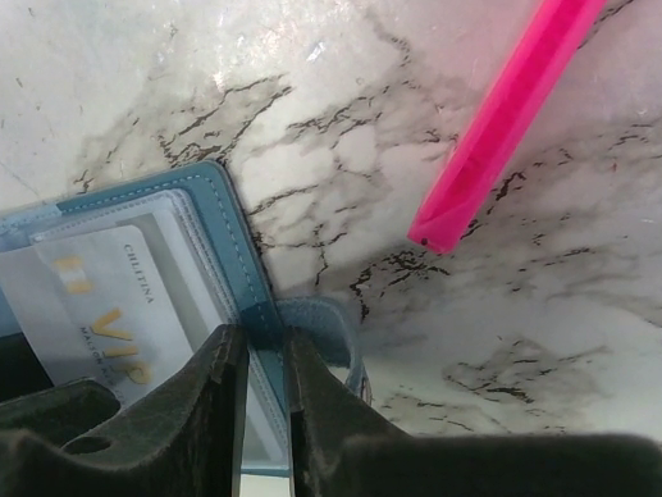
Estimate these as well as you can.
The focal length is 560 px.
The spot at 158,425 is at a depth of 0.08m.
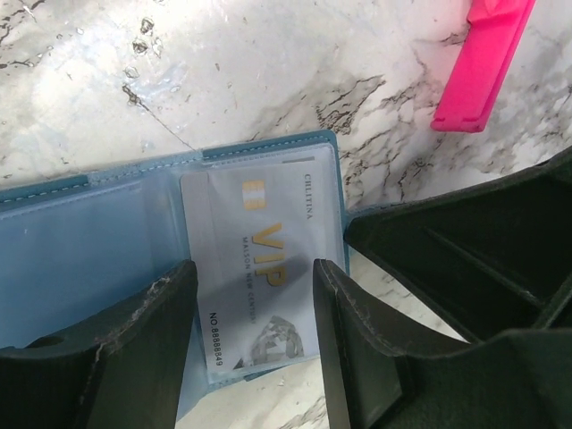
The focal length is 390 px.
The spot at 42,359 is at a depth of 0.05m.
